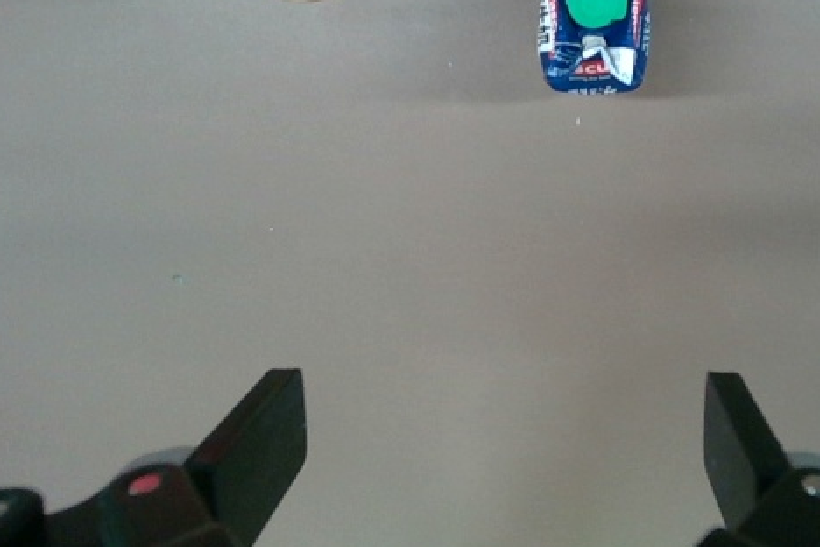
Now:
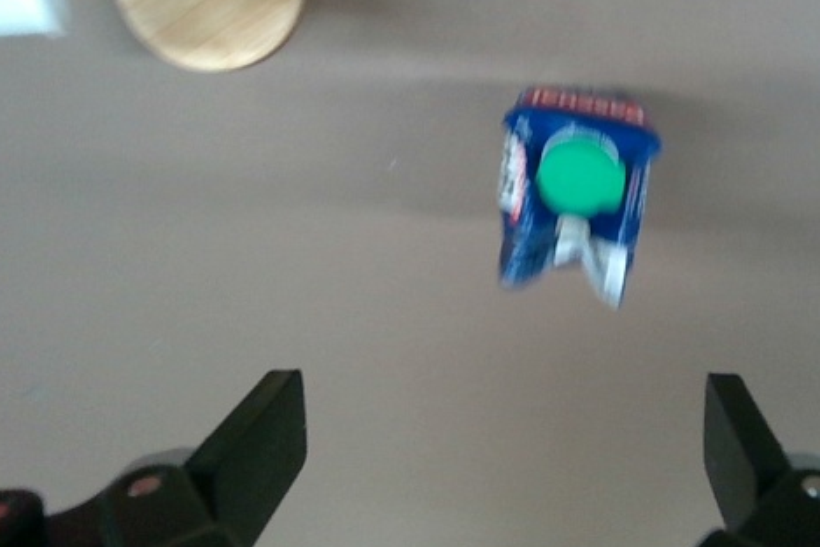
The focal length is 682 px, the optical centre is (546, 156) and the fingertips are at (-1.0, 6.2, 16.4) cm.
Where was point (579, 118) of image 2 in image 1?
out of view
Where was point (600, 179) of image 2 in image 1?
[609, 0]
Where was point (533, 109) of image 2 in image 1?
out of view
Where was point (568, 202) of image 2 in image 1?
[589, 19]
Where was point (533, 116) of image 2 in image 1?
out of view
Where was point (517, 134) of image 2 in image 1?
out of view
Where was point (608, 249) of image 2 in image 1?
[619, 50]
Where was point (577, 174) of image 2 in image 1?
out of view
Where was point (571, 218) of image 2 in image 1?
[593, 36]
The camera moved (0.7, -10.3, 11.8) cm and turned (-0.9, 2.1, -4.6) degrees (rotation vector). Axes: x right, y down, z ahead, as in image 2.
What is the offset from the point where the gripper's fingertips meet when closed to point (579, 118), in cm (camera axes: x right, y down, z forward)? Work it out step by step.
Match in image 1: out of view, so can't triangulate
Estimated depth ~ 28.6 cm
Right of the camera = (x - centre x) * depth / focal length = (579 - 546) * 28.6 / 682 = 1.4 cm
Down from the camera = (y - centre y) * depth / focal length = (118 - 156) * 28.6 / 682 = -1.6 cm
From the fingertips = (right, down, depth) - fingertips = (1.4, -1.6, 28.6) - (-1.0, 6.2, 16.4) = (2.4, -7.8, 12.2) cm
Between the fingers? no
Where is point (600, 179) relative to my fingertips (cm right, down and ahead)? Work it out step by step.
Match in image 1: (609, 0)
Lens distortion: small
Corrected for the turn = (609, 0) rotated by (0.9, -2.1, 4.6) degrees = (597, -6)
Shift in y = -6 - 179 = -185 px
Pixels from centre = -6 - 156 = -162 px
Depth = (focal length * move down - pixels from centre * move ahead) / shift = (682 * (-10.3) - (-162) * 11.8) / (-185) = (-7024.6 - (-1911.6)) / (-185) = -5113 / (-185) = 27.6 cm
Right of the camera = (x - centre x) * depth / focal length = (600 - 546) * 27.6 / 682 = 2.2 cm
Down from the camera = (y - centre y) * depth / focal length = (179 - 156) * 27.6 / 682 = 0.9 cm
From the fingertips = (right, down, depth) - fingertips = (2.2, 0.9, 27.6) - (-1.0, 6.2, 16.4) = (3.2, -5.3, 11.2) cm
Between the fingers? no
